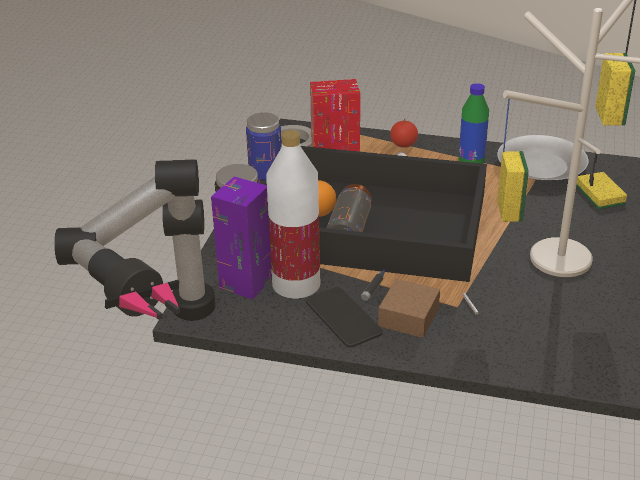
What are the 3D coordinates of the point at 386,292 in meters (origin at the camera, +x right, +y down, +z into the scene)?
(0.120, 0.095, 1.806)

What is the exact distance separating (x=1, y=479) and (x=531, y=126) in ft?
7.825

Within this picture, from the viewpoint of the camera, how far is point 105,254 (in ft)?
4.957

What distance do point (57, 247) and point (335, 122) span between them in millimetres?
737

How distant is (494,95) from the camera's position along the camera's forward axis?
411.4cm

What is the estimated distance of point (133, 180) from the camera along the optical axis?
3614mm

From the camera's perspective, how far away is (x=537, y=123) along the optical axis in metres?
3.913

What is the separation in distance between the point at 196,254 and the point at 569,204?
0.672 metres

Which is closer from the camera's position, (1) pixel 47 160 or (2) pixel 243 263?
(2) pixel 243 263

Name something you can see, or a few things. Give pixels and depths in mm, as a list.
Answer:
- box (409, 308): 1699 mm
- jar (351, 209): 1903 mm

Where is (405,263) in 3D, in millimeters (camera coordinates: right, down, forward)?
(157, 43, 1833)

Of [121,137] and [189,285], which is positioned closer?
[189,285]

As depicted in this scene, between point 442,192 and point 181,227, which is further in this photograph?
point 442,192

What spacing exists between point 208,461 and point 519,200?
1.204 m

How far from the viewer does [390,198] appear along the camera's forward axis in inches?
80.88

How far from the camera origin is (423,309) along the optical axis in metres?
1.696

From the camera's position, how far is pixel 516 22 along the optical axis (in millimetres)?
4481

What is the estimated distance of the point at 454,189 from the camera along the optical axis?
2057 millimetres
